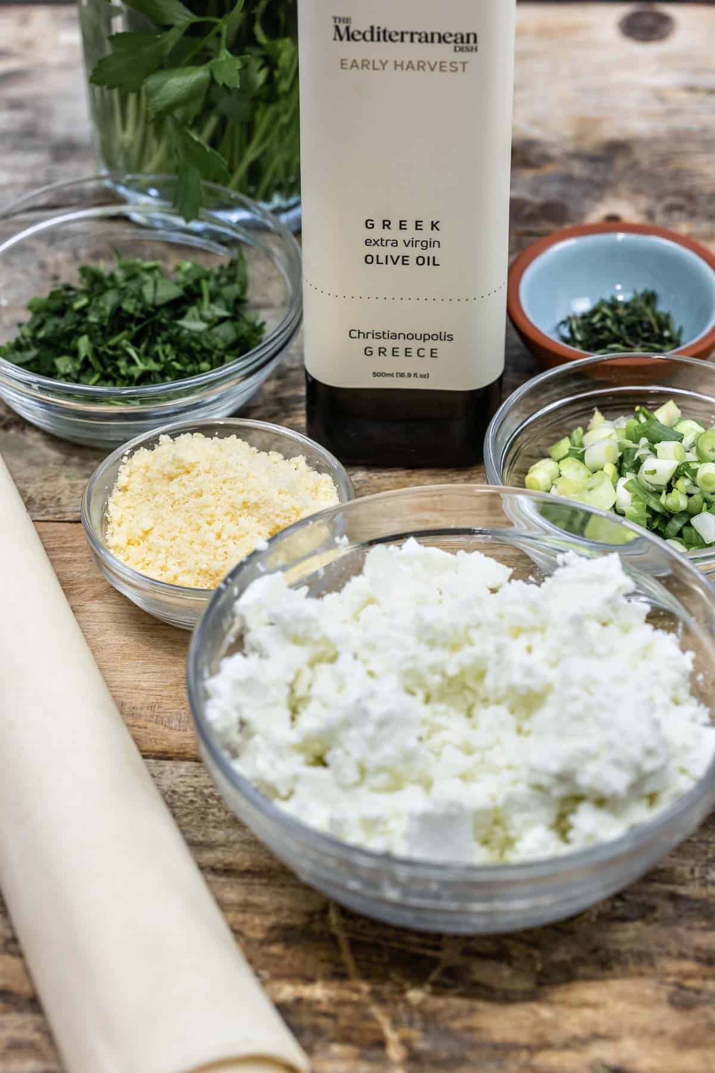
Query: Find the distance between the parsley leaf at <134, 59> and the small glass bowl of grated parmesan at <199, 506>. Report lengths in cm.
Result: Taking depth into account, the parsley leaf at <134, 59> and the small glass bowl of grated parmesan at <199, 506> are 18.6 centimeters apart.
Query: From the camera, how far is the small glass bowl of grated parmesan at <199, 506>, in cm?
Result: The distance between the lens and the small glass bowl of grated parmesan at <199, 506> is 61.7 centimeters.
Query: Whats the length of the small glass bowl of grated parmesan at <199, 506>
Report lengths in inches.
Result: The length of the small glass bowl of grated parmesan at <199, 506> is about 3.5 inches.
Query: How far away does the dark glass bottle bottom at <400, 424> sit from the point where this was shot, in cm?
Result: In this image, the depth of the dark glass bottle bottom at <400, 424> is roughly 66.9 centimeters.
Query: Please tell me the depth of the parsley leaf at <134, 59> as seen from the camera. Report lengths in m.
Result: From the lens, the parsley leaf at <134, 59> is about 0.682 meters away.
